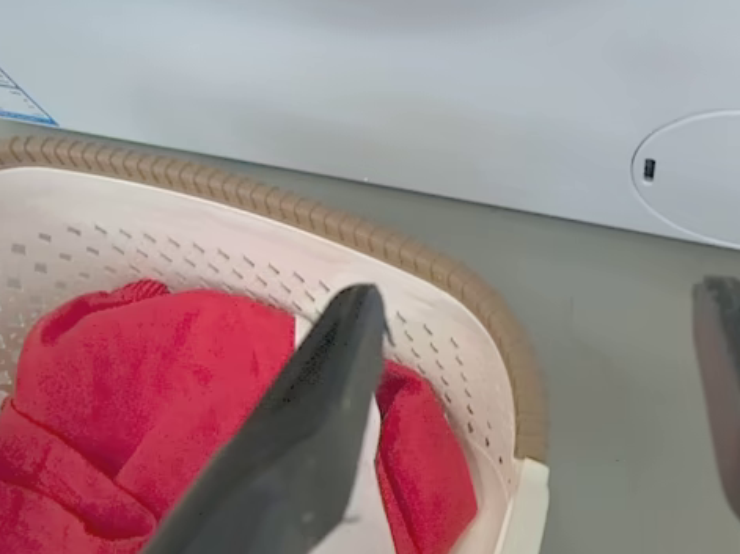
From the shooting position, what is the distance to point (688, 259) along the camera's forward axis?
396 millimetres

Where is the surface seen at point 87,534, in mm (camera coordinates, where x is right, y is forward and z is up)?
(-104, 319, -97)

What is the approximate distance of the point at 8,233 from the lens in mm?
359

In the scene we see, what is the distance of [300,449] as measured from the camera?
3.16 inches

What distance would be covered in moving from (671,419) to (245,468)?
0.330m

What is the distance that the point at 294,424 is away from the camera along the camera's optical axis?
8.3 centimetres

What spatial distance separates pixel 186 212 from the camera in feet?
1.077

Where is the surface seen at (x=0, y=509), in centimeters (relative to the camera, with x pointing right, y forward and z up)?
(-14.1, 33.4, -9.0)

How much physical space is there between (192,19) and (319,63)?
0.059 meters

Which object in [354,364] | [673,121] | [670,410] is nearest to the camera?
[354,364]

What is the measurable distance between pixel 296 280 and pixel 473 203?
0.151 metres

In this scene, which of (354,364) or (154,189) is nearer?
(354,364)

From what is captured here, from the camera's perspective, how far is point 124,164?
32.5cm

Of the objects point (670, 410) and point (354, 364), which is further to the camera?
point (670, 410)

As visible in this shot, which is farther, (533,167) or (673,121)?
(533,167)

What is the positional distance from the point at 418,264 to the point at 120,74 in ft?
0.756

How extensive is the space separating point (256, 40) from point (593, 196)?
0.581 ft

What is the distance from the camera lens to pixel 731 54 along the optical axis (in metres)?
0.259

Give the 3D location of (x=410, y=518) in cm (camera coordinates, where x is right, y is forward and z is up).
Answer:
(1.7, 32.1, -9.9)

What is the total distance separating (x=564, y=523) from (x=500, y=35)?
223 mm

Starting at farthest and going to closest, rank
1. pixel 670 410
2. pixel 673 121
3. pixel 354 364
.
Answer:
pixel 670 410
pixel 673 121
pixel 354 364

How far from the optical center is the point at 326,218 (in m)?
0.294

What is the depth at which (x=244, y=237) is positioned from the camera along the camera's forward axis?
326mm
